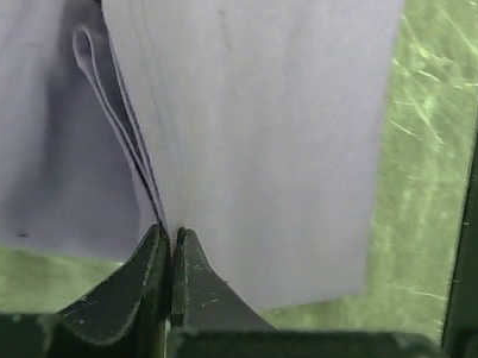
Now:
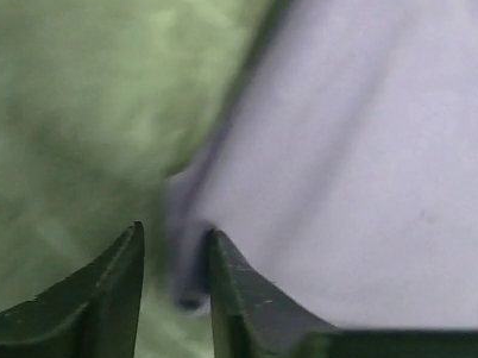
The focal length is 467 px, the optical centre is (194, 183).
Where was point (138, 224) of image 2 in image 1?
moved
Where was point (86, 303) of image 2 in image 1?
on the gripper
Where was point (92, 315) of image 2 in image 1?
on the gripper
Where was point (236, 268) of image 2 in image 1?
on the gripper
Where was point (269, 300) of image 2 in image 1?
on the gripper
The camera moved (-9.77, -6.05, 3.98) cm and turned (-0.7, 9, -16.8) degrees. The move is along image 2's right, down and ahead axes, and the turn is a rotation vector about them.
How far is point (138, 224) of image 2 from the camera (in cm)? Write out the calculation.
In image 1: it moved, so can't triangulate
Depth by eye ≈ 14.9 cm
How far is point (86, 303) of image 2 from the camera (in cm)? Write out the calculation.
In image 1: it moves with the camera, so can't triangulate
Depth by eye ≈ 8.7 cm
